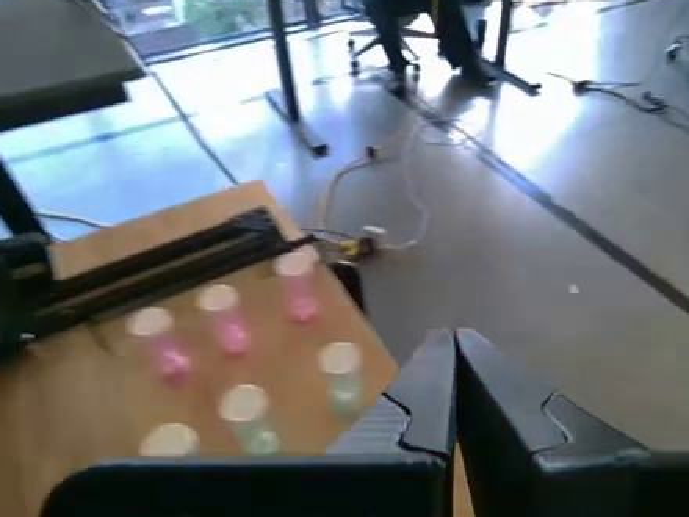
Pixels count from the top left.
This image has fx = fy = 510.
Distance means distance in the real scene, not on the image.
Q: For the log: distance between the spot at pixel (66,101) and the spot at pixel (356,119)? No need to be exact.
A: 2.0 m
Q: Need depth of the spot at pixel (356,119) from the camera. No need to be exact.
A: 2.8 m
Q: Looking at this photo, would you say the spot at pixel (528,133) is nearer to the camera than the spot at pixel (620,28)? Answer yes or no.
A: yes
Q: Is the spot at pixel (193,202) farther from the camera than the spot at pixel (411,171)? Answer yes or no.
A: no
Q: Which is at less depth: the spot at pixel (66,101) or the spot at pixel (583,133)?
A: the spot at pixel (66,101)
Q: Please compute the straight-line distance between the spot at pixel (583,133) and the spot at pixel (193,202). No need to be exact.
A: 2.3 m
